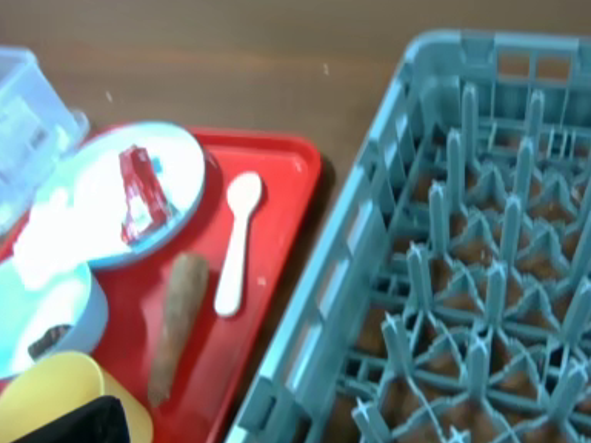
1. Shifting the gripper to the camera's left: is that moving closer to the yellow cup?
Yes.
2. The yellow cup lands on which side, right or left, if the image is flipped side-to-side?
Right.
